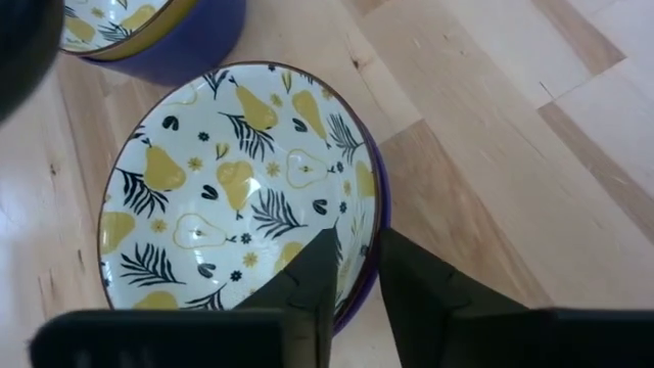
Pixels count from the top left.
Operator: Poking the solid blue mini bowl near (194,47) so it moves away from the image's vertical centre line: left or right side?
Robot: Right.
Operator: Moving sideways, through which edge could the solid blue mini bowl near (194,47) leave the frame after the shorter trip: left or right?
Robot: Left.
